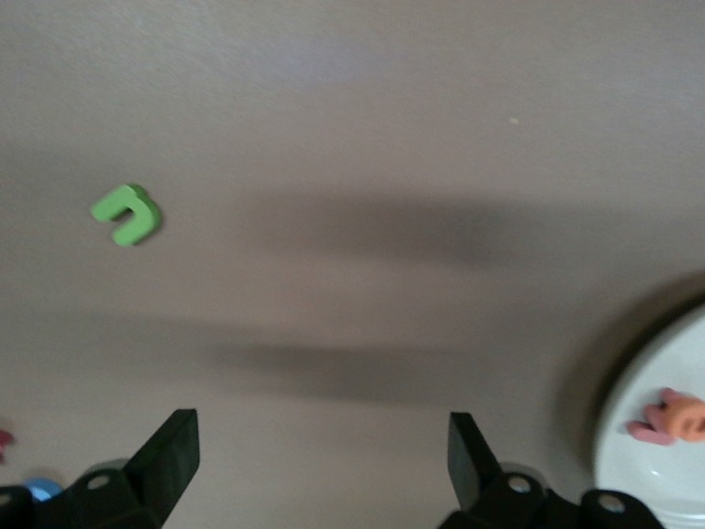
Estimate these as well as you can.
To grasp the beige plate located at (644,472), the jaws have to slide right.
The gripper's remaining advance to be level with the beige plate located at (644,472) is 9.0 centimetres.
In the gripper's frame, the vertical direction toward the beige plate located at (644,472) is down.
